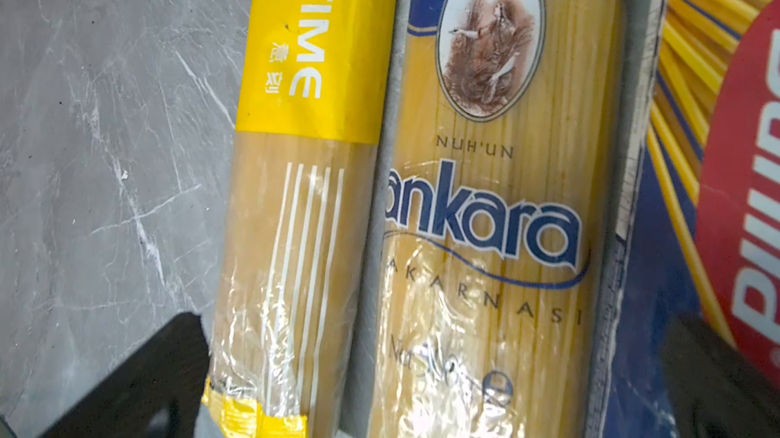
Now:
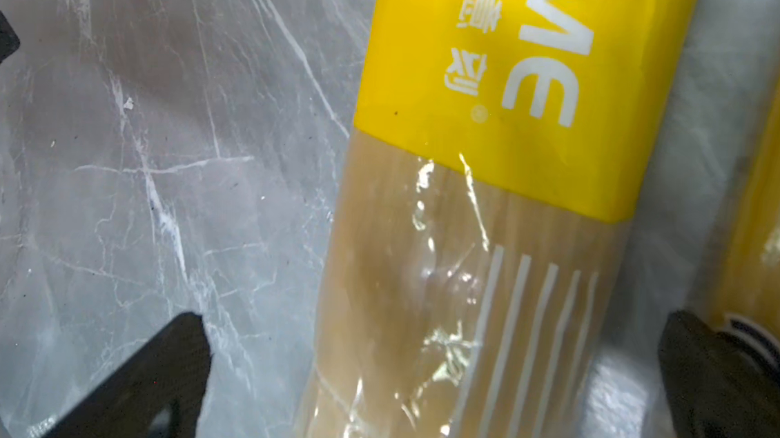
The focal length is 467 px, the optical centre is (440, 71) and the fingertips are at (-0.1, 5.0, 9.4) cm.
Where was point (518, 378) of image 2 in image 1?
[302, 228]
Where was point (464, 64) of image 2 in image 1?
[272, 79]
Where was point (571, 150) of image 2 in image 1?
[321, 108]
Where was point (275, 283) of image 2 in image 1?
[217, 263]
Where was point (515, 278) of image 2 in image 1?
[296, 176]
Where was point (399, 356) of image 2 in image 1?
[253, 239]
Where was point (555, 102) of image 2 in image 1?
[313, 88]
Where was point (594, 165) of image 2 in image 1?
[331, 113]
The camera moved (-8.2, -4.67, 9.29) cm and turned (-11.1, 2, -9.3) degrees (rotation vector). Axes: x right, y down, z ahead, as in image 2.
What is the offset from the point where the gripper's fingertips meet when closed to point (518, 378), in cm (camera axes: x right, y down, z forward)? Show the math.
In image 1: (302, 228)
Lens distortion: small
Corrected for the turn = (302, 228) rotated by (11.1, -2, 9.3) degrees = (274, 109)
Shift in y = 109 - 378 = -269 px
Pixels from centre = 109 - 71 = 38 px
Depth = (focal length * move down - pixels from centre * move ahead) / shift = (467 * (-4.67) - 38 * 9.29) / (-269) = (-2180.89 - 353.02) / (-269) = -2533.91 / (-269) = 9.4 cm
Right of the camera: about 1.6 cm
Down from the camera: about 5.8 cm
Offset = (right, down, depth) - fingertips = (1.6, 5.8, 9.4) - (-0.1, 5.0, 9.4) = (1.7, 0.8, 0.0) cm
Between the fingers? yes
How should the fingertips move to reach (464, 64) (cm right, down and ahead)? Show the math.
In image 1: (272, 79)
Lens distortion: small
Corrected for the turn = (272, 79) rotated by (11.1, -2, 9.3) degrees = (258, -42)
Shift in x = 258 - 464 = -206 px
Pixels from centre = 258 - 440 = -182 px
Depth = (focal length * move right - pixels from centre * move ahead) / shift = (467 * (-8.2) - (-182) * 9.29) / (-206) = (-3829.4 - (-1690.78)) / (-206) = -2138.62 / (-206) = 10.4 cm
Right of the camera = (x - centre x) * depth / focal length = (464 - 440) * 10.4 / 467 = 0.5 cm
Down from the camera = (y - centre y) * depth / focal length = (64 - 71) * 10.4 / 467 = -0.2 cm
Offset = (right, down, depth) - fingertips = (0.5, -0.2, 10.4) - (-0.1, 5.0, 9.4) = (0.6, -5.2, 1.0) cm
Between the fingers? no
